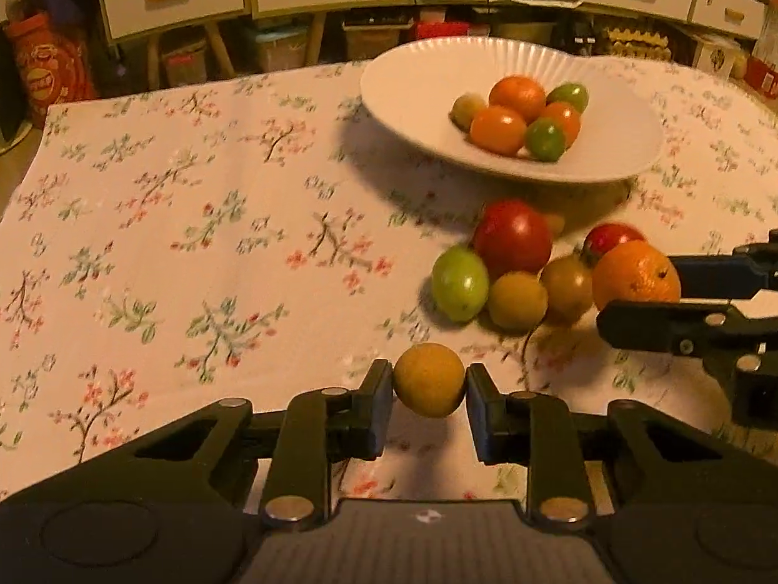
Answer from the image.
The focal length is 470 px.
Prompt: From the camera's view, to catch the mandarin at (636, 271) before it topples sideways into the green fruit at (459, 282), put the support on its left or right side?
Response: Left

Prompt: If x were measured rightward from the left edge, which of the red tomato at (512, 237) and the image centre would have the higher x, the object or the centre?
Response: The object

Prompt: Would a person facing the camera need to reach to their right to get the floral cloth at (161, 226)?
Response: Yes

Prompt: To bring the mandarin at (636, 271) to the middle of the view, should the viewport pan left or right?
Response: Right

